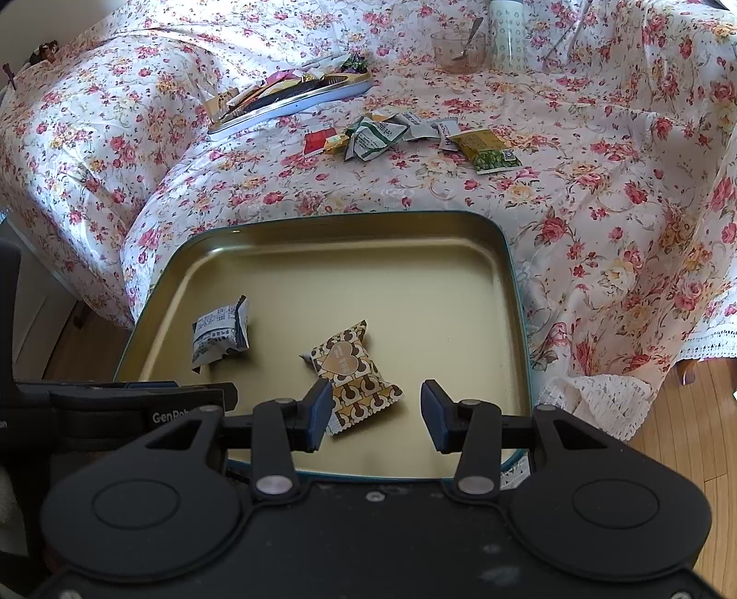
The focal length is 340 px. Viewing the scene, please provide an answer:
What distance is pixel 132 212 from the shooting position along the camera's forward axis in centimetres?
47.3

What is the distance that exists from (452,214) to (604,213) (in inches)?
5.65

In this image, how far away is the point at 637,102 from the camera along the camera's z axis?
0.944 ft

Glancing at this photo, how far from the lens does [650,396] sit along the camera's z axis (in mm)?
210

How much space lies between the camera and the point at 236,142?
48.1cm

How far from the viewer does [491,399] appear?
208 millimetres

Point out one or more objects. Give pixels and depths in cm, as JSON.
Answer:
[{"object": "red packet", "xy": [318, 138], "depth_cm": 39.7}, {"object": "spoon", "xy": [475, 30], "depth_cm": 50.2}, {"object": "patterned cup", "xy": [509, 32], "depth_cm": 43.3}, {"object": "green pea packet", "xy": [488, 150], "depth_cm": 30.5}, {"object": "black-and-white snack packet", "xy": [219, 332], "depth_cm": 24.3}, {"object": "heart", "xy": [348, 369], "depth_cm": 21.6}]

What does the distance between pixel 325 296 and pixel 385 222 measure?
0.272 feet

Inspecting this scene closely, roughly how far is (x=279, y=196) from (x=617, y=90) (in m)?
0.483

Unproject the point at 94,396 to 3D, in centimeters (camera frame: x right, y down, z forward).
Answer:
(-11.5, 3.8, 9.9)

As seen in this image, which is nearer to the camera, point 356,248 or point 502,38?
point 356,248

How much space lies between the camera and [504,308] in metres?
0.244

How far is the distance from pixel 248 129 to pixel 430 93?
304 mm

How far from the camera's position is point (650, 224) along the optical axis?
0.240m

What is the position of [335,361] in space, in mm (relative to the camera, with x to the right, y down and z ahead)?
(-28, 38, 222)

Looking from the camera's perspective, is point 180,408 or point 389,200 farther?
point 389,200

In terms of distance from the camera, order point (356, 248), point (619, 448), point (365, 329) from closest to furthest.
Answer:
point (619, 448), point (365, 329), point (356, 248)

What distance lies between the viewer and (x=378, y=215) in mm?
293
